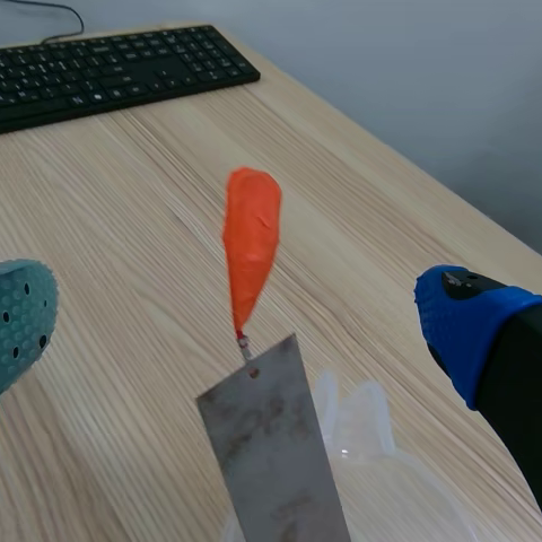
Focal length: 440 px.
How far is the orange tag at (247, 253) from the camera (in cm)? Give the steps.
Real span ≈ 1.6 cm
Edges: (225, 252), (275, 255)
Span in pixels = sqrt((275 - 225)^2 + (255 - 252)^2) = 50 px
Distance = focal length * real span / span in pixels = 440 * 1.6 / 50 = 14.1 cm
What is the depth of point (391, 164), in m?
0.46
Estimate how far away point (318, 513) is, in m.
0.17
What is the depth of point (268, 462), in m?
0.15
